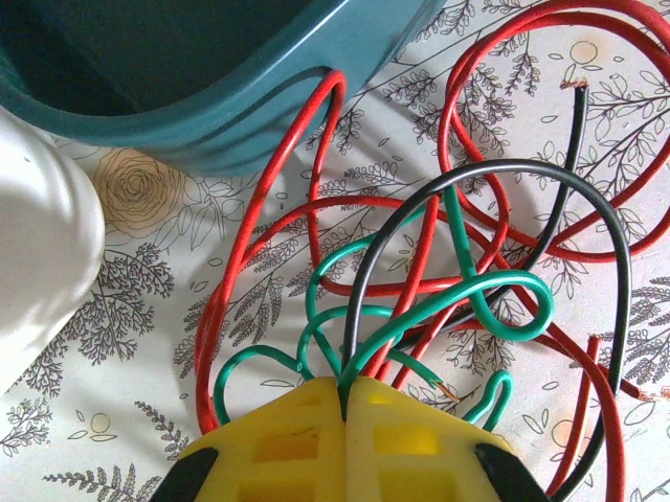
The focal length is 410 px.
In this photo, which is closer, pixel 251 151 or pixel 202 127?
pixel 202 127

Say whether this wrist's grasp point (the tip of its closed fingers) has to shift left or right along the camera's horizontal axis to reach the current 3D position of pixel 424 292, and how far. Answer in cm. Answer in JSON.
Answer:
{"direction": "right", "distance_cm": 2.7}

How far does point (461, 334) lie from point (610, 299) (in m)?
0.049

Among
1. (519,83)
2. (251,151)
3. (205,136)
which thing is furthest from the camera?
(519,83)

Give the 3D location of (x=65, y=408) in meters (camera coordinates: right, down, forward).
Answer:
(-0.101, 0.058, 0.150)

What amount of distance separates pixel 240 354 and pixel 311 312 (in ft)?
0.091

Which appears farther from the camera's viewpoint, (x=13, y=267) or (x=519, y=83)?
(x=519, y=83)

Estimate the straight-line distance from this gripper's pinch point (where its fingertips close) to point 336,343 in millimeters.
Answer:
47

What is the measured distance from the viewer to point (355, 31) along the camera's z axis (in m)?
0.102

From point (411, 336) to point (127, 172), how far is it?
0.126 meters

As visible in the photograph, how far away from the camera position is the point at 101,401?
0.148 m

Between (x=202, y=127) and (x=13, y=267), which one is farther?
(x=13, y=267)

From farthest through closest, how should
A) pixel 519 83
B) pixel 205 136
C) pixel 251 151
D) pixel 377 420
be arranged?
pixel 519 83 > pixel 251 151 > pixel 205 136 > pixel 377 420

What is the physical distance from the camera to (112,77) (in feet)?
0.542

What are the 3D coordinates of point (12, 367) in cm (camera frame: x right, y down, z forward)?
(-11.1, 3.9, 13.7)

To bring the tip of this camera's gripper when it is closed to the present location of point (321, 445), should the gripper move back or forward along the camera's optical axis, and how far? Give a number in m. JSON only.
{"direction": "back", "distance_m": 0.029}

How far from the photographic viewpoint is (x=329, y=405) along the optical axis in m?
0.078

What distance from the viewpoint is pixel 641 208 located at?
134 mm

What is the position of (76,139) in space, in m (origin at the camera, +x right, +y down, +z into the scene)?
(-0.058, -0.025, 0.090)

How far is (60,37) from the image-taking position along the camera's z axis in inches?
6.62

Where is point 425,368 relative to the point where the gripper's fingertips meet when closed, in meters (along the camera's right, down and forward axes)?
(0.025, 0.002, 0.032)

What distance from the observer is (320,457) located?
62 mm

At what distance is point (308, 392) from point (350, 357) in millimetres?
12

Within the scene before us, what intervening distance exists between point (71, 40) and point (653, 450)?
0.857ft

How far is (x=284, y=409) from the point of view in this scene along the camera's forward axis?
0.077 meters

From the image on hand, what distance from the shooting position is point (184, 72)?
16.1cm

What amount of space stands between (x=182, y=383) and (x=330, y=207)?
8.2cm
